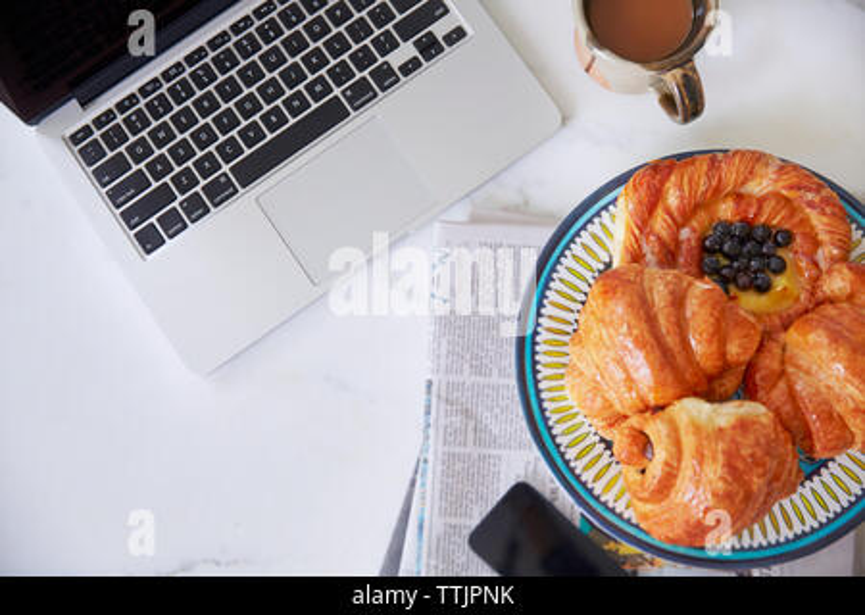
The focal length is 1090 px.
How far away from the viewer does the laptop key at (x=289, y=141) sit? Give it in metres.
0.769 metres
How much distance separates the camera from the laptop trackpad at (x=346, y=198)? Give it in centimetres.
77.4 centimetres
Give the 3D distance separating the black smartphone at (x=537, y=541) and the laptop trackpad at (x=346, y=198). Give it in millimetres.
279 millimetres
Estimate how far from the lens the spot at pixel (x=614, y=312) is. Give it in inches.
24.8 inches
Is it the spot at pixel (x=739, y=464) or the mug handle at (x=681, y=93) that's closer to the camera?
the spot at pixel (x=739, y=464)
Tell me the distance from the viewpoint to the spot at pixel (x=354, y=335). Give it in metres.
0.794 metres
